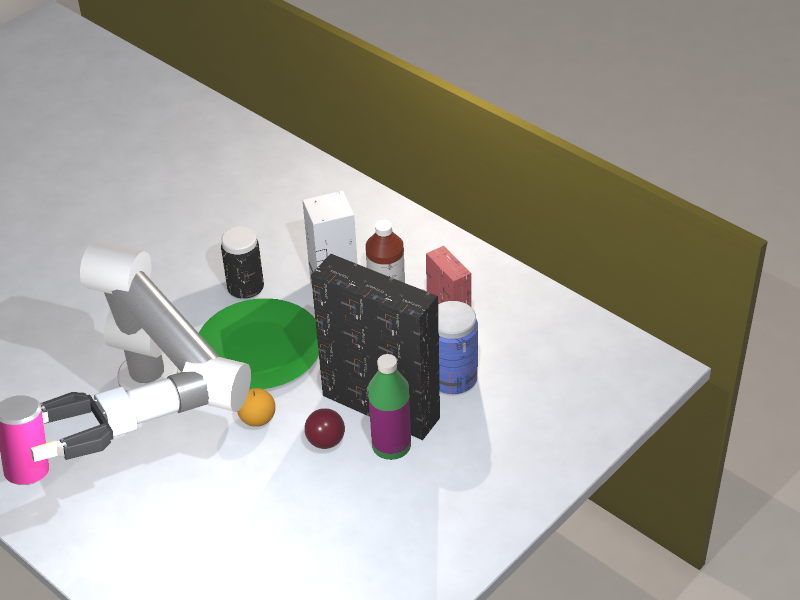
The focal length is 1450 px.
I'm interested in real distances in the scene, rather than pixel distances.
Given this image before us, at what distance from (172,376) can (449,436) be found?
1.580 ft

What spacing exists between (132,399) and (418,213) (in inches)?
33.01

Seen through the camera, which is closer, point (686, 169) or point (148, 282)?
point (148, 282)

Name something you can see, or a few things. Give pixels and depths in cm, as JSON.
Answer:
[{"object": "jar", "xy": [457, 347], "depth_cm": 238.9}, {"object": "ball", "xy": [324, 428], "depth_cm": 235.1}]

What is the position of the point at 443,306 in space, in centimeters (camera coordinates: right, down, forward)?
(7.2, 1.1, 241.6)

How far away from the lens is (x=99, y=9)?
3.459 m

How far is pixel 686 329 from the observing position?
8.601 ft

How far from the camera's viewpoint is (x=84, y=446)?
2.111 m

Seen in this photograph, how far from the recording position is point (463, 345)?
2390mm

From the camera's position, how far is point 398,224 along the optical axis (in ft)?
9.178

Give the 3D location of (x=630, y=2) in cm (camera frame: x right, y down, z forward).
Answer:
(72.1, -93.1, 454.7)

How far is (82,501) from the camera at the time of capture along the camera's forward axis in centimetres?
233.2

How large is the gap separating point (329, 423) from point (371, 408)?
8.5 cm

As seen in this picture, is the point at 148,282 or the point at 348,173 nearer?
the point at 148,282

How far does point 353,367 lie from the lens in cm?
237.9

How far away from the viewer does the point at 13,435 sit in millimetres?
2078

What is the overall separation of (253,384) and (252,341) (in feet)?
0.371

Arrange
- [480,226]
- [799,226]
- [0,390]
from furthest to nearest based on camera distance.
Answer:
[799,226] → [480,226] → [0,390]
